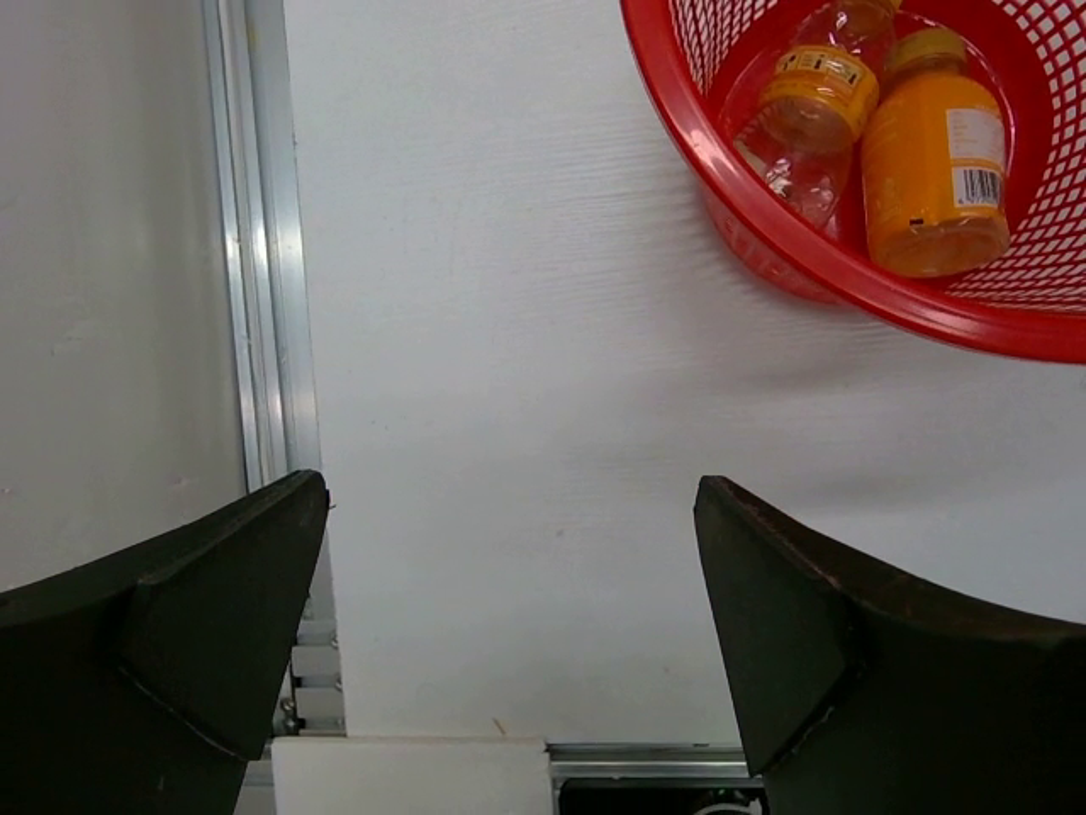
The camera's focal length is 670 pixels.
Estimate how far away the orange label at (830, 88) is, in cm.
33.2
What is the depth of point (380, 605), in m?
0.433
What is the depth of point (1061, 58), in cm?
33.8
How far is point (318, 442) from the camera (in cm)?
44.1
